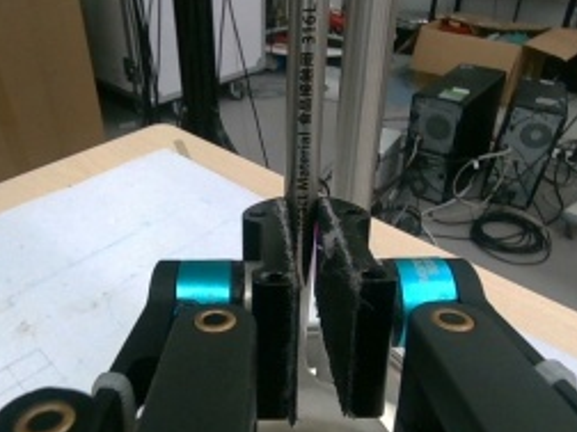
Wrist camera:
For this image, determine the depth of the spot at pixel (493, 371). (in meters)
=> I'd say 0.061 meters.
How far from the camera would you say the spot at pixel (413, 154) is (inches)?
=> Its depth is about 66.7 inches.
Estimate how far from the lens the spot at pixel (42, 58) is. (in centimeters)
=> 160.9 centimeters.
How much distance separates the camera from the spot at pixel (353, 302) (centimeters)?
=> It's 7.9 centimeters away.
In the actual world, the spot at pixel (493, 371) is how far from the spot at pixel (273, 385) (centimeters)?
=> roughly 3.6 centimeters
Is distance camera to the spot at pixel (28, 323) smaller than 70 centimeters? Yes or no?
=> yes
